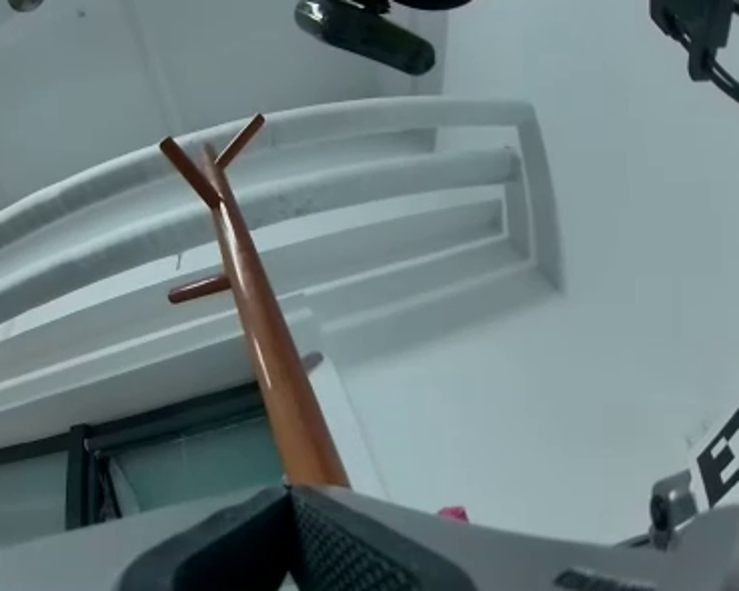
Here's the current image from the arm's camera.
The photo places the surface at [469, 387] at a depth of 780 millimetres.
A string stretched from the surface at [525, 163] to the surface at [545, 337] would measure 563 millimetres.
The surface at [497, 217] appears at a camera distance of 1227 millimetres.
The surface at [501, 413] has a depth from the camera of 737 millimetres.
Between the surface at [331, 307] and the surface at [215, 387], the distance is 490 millimetres.
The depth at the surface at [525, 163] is 1000 millimetres.
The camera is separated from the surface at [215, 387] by 899 millimetres.
